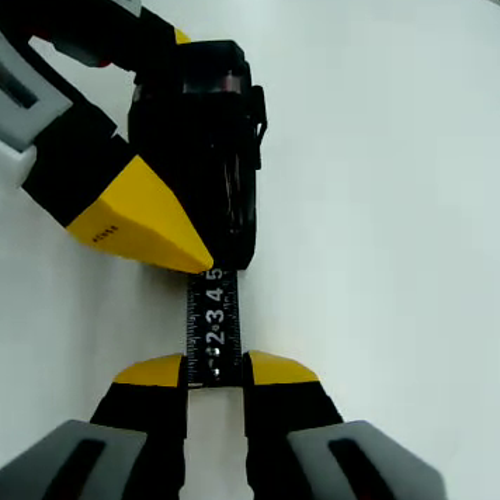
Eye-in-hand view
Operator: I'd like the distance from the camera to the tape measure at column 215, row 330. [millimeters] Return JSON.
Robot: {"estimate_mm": 115}
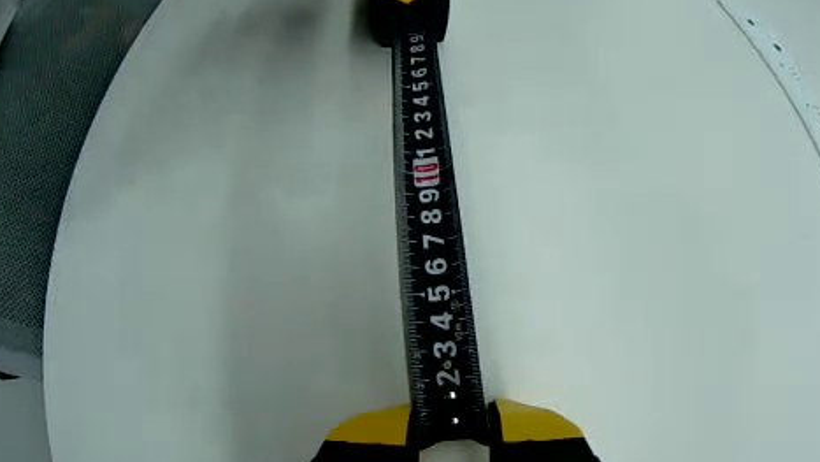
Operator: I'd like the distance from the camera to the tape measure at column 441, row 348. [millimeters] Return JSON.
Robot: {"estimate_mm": 118}
